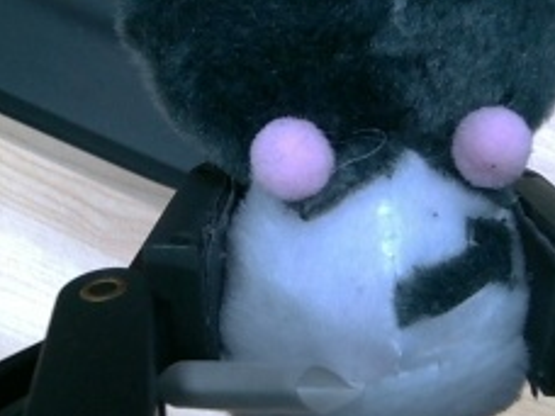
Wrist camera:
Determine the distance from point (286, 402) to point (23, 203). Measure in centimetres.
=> 26cm
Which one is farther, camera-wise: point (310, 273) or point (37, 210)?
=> Point (37, 210)
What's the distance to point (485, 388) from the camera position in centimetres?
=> 8cm
